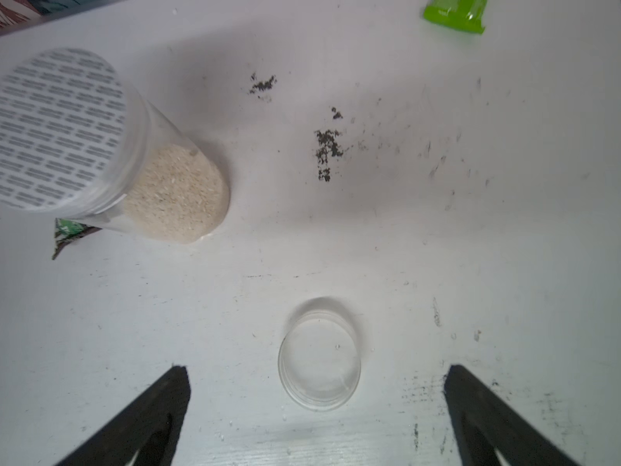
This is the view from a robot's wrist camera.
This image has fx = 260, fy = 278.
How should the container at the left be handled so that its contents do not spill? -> Grip its sides gently and keep it upright.
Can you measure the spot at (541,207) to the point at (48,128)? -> 331 millimetres
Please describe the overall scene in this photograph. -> The photograph shows a scuffed white surface viewed from above, with two dark gripper fingers reaching in from the bottom edge. A clear container of pale granular material stands at the left, and a small transparent round object rests near the lower centre. A bright green item is partly visible at the top, and part of a patterned object appears in the upper left corner.
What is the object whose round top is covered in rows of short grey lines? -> It is a clear plastic container holding a beige, grainy substance.
